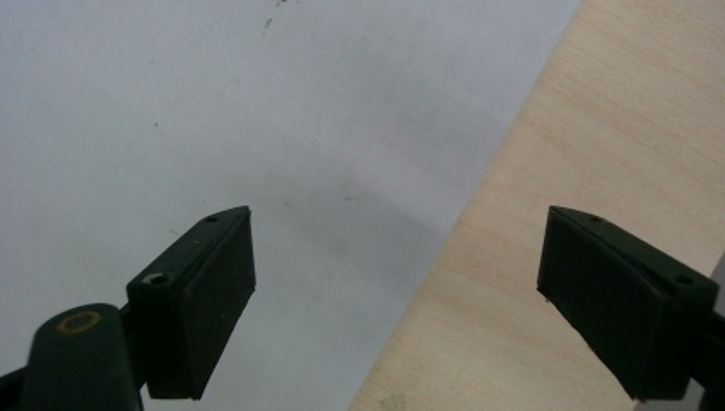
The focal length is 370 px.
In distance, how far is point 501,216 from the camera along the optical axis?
0.587 ft

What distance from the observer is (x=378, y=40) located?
0.536 feet

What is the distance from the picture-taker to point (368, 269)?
0.536ft

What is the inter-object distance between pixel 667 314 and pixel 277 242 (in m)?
0.14

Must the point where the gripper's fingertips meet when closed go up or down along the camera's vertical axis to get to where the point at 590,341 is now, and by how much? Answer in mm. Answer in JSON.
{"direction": "down", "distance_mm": 23}

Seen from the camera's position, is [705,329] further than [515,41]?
No

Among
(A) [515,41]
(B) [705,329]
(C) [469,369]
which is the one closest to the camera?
(B) [705,329]

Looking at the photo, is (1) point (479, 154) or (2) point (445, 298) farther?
(2) point (445, 298)

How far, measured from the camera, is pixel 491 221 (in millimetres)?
179

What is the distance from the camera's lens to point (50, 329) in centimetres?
6.2

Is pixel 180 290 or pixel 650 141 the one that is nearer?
pixel 180 290

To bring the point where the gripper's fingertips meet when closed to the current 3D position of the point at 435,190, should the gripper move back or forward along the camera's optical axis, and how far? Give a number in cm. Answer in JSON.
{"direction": "forward", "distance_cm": 4.9}

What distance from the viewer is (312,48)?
16.5cm

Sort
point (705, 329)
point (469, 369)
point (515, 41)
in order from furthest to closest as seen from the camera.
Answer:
point (469, 369)
point (515, 41)
point (705, 329)

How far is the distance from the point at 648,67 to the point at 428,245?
0.14m

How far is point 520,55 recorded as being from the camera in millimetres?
159

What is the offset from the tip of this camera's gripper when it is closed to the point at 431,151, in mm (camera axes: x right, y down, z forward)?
(22, -30, 49)

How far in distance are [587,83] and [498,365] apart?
143 millimetres

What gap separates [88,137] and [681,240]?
0.28 meters

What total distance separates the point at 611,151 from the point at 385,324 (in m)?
0.13

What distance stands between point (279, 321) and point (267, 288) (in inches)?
0.61

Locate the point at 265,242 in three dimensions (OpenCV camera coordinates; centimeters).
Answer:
(-4.3, 1.7, 16.6)

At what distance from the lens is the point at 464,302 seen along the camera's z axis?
0.18 metres

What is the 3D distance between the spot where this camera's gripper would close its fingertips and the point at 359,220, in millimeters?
52

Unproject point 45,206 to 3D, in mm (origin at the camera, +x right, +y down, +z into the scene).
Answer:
(-149, 1, 173)

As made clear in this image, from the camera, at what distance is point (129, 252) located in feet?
0.56

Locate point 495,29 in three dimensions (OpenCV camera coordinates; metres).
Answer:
(0.058, -0.076, 0.160)
